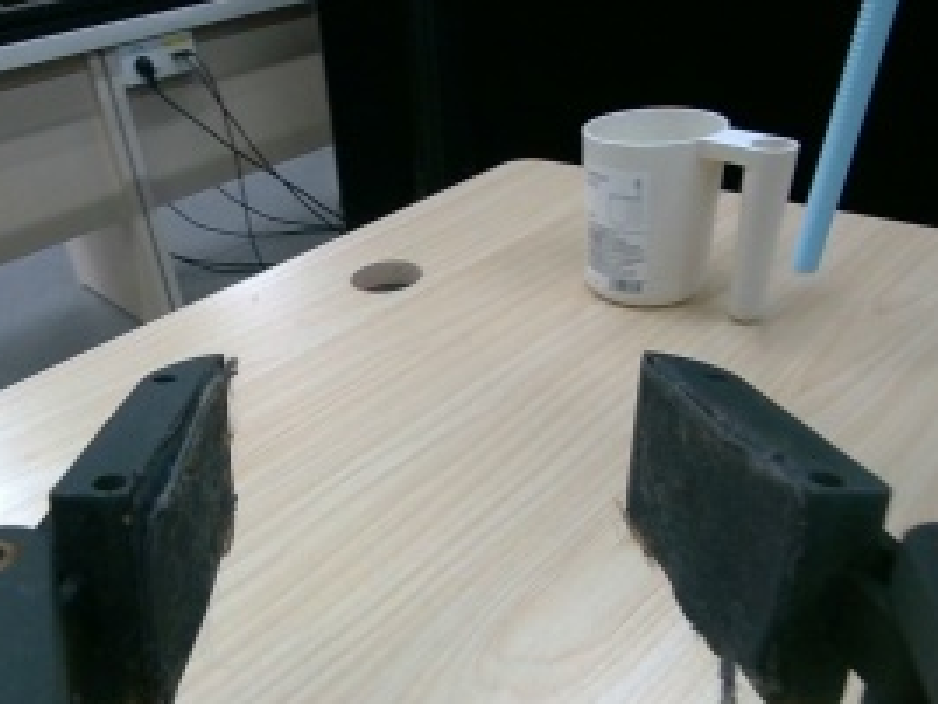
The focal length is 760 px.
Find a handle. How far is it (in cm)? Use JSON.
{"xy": [764, 152], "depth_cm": 36.0}
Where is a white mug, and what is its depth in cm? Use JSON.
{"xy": [659, 152], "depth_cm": 38.6}
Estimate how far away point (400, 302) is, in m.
0.483
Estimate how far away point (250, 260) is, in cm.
210.3
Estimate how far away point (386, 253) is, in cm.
55.0
